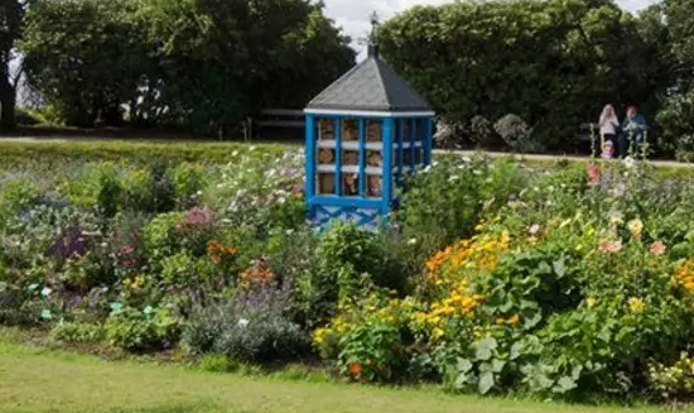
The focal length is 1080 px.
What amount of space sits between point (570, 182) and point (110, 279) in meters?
4.50

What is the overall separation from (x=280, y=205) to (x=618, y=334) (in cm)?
479

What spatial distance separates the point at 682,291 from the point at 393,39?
58.8ft

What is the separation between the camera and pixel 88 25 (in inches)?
1005

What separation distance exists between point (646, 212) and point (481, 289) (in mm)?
2670

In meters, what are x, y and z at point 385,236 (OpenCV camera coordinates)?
(0.33, 0.26, 9.32)

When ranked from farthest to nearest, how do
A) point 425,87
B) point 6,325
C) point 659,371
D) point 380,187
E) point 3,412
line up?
point 425,87
point 380,187
point 6,325
point 659,371
point 3,412

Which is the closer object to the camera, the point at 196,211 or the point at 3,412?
the point at 3,412

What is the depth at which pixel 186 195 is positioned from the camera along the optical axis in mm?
11715

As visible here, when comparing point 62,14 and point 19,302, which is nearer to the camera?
point 19,302

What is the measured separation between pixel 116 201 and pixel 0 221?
1.20 meters

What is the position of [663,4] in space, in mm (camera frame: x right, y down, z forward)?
(6754, -4315, 23232)

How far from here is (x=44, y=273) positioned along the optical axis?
932 cm

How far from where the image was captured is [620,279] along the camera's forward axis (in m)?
7.31

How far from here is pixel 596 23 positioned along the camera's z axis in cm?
2296

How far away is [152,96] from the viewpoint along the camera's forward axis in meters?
27.0

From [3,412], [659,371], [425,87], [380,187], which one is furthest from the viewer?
[425,87]

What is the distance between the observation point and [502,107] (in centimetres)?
2422

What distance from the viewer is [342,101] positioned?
11.2 m

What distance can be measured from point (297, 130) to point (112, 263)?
1857 centimetres

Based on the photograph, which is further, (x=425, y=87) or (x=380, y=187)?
(x=425, y=87)

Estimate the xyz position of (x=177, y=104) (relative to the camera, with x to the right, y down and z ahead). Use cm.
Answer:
(-413, -249, 2615)

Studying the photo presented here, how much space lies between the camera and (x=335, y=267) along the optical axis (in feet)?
27.8
